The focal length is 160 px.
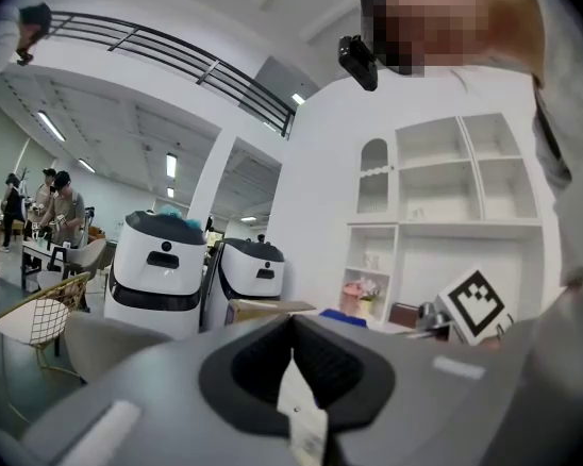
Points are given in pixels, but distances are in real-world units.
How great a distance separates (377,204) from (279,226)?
1256 millimetres

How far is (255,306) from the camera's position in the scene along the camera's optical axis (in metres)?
0.850

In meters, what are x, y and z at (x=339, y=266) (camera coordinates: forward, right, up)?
(1.173, 0.368, -0.254)

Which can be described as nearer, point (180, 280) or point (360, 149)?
point (180, 280)

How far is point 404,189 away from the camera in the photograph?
844 mm

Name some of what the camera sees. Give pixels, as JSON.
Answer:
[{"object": "small white label", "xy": [300, 415]}]

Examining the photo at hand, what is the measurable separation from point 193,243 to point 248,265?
17.14 inches

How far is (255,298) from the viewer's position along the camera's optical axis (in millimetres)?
1163

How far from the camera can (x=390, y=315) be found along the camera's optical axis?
0.705 metres

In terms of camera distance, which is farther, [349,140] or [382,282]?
[349,140]

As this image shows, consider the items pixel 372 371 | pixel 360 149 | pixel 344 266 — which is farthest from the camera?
pixel 360 149

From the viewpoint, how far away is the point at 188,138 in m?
2.131

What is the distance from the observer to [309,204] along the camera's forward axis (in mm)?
1609

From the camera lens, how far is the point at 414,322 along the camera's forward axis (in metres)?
0.612

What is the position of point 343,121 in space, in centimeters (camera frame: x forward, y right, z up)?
(154.2, 57.9, 124.6)

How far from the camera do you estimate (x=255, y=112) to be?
6.943ft

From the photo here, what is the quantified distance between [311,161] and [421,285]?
1624 mm

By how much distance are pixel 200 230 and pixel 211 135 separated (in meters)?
1.952
